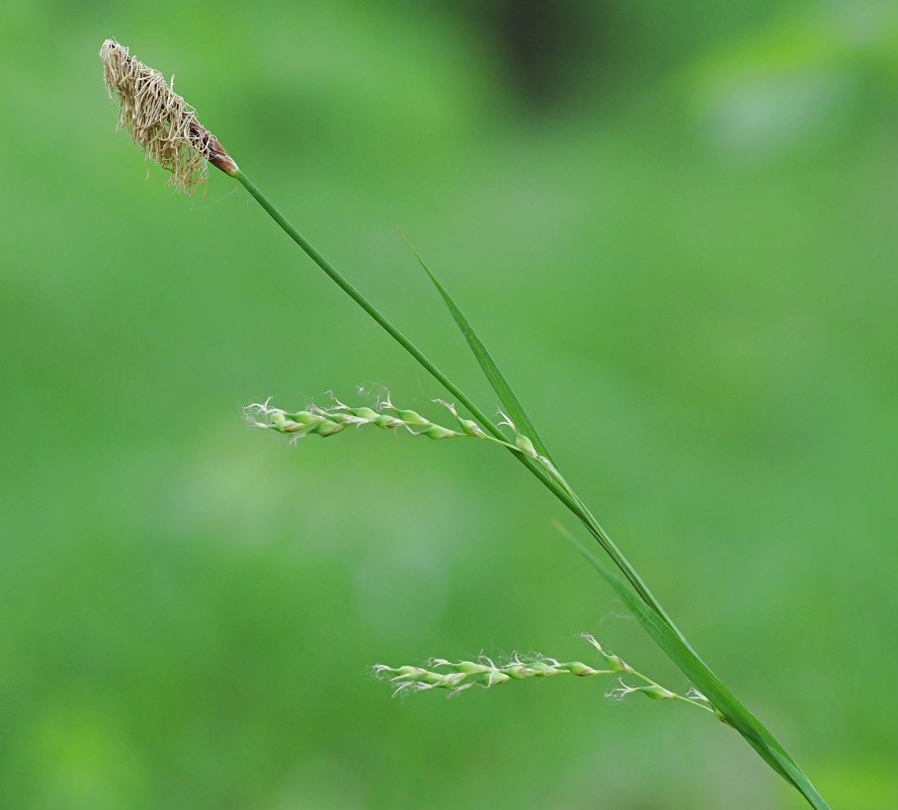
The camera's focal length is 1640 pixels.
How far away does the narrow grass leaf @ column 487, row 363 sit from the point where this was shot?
Estimated at 24.3 cm.
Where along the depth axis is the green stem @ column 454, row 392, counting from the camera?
23.0 cm, roughly.
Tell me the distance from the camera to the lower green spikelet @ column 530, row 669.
21.5 cm from the camera.
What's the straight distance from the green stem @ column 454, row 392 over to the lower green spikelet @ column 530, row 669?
Roughly 4.1 cm in a straight line.
